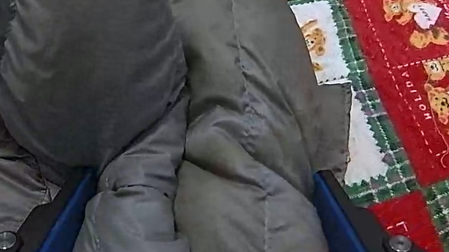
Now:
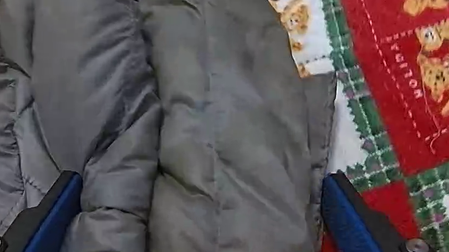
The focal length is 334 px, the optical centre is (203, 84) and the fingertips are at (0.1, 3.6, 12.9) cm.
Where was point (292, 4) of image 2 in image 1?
[307, 26]
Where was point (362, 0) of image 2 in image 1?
[373, 30]
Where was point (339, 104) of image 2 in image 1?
[359, 120]
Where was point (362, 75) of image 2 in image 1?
[377, 96]
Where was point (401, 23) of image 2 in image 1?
[409, 54]
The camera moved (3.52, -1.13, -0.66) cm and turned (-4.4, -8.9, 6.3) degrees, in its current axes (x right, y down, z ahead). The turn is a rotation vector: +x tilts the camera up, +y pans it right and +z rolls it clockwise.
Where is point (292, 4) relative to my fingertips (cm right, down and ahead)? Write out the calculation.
Same point in image 1: (307, 26)
Lens distortion: small
Corrected for the turn = (307, 26) rotated by (4.4, 8.9, -6.3) degrees = (361, -20)
Disparity in x = 361 - 292 = 69 px
Pixels from centre = 361 - 203 = 158 px
Depth = (focal length * move right - pixels from centre * move ahead) / disparity = (334 * 3.52 - 158 * (-0.66)) / 69 = (1175.68 - (-104.28)) / 69 = 1279.96 / 69 = 18.6 cm
Right of the camera: about 5.2 cm
Down from the camera: about -4.7 cm
Offset = (right, down, depth) - fingertips = (5.2, -4.7, 18.6) - (0.1, 3.6, 12.9) = (5.1, -8.3, 5.7) cm
Between the fingers? no
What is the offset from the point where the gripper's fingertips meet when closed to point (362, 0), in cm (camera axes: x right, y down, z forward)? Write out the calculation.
Same point in image 1: (373, 30)
Lens distortion: noticeable, but triangulation still works here
Corrected for the turn = (373, 30) rotated by (4.4, 8.9, -6.3) degrees = (439, -27)
Disparity in x = 439 - 362 = 77 px
Pixels from centre = 439 - 203 = 236 px
Depth = (focal length * move right - pixels from centre * move ahead) / disparity = (334 * 3.52 - 236 * (-0.66)) / 77 = (1175.68 - (-155.76)) / 77 = 1331.44 / 77 = 17.3 cm
Right of the camera: about 9.2 cm
Down from the camera: about -4.9 cm
Offset = (right, down, depth) - fingertips = (9.2, -4.9, 17.3) - (0.1, 3.6, 12.9) = (9.1, -8.5, 4.4) cm
Between the fingers? no
